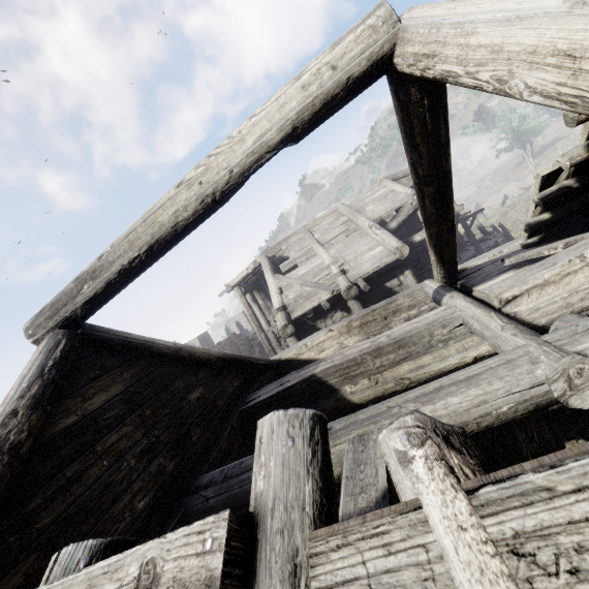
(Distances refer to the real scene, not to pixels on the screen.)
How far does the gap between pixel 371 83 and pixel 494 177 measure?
90260 mm

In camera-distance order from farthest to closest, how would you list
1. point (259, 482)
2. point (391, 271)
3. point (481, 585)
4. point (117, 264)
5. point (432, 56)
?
point (391, 271), point (117, 264), point (432, 56), point (259, 482), point (481, 585)

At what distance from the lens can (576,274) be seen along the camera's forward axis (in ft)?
15.0

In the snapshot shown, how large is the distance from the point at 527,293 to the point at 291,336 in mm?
7657

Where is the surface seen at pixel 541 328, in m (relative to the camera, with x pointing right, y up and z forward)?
(3.46, -0.46, 4.71)

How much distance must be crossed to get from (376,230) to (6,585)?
39.8 ft

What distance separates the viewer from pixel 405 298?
292 inches

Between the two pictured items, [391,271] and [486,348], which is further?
[391,271]

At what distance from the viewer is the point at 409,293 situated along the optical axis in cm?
739

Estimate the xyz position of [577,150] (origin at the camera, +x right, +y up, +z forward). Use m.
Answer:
(3.71, 1.91, 4.34)

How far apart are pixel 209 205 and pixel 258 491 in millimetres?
2671

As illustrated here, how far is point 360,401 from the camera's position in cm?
540

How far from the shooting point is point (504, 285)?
4875 mm

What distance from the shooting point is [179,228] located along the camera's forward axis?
3.30 metres

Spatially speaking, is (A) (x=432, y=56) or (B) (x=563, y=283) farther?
(B) (x=563, y=283)

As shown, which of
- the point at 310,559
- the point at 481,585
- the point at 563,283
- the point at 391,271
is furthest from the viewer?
the point at 391,271

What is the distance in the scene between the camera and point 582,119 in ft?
12.2

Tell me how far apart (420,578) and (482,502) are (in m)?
0.22

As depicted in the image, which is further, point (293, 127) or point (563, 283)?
point (563, 283)

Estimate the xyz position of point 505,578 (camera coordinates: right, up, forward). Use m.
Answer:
(0.43, -0.58, 0.71)

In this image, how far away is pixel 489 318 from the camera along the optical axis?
163 inches

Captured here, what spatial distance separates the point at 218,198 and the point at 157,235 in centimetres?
75

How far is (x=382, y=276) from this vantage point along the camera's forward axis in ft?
39.4
